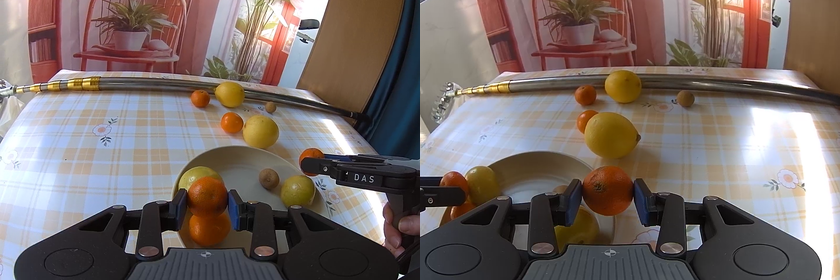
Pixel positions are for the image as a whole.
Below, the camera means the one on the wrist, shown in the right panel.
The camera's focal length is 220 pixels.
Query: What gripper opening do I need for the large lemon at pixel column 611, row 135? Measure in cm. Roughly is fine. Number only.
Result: 6
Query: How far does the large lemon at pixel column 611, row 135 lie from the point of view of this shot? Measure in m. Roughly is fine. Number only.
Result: 0.24
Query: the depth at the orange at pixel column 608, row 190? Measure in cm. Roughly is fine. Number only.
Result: 13
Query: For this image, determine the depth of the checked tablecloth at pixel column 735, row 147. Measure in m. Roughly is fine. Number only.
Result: 0.25
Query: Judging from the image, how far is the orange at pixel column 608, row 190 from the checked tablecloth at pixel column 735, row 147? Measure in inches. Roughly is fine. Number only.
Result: 8
